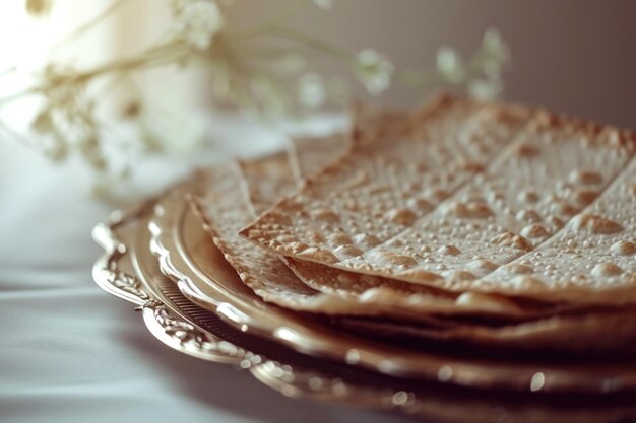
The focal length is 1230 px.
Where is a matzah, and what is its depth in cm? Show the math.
Pixel: (388, 182)
Endpoints: (266, 247), (526, 109)
Apparent span = sqrt((526 - 266)^2 + (247 - 109)^2) = 294 px
Real span ≈ 14.0 cm
Distance = focal length * real span / apparent span = 1230 * 14.0 / 294 = 58.6 cm
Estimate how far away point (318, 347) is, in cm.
45.0
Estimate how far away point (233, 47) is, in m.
0.69
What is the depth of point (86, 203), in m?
0.65
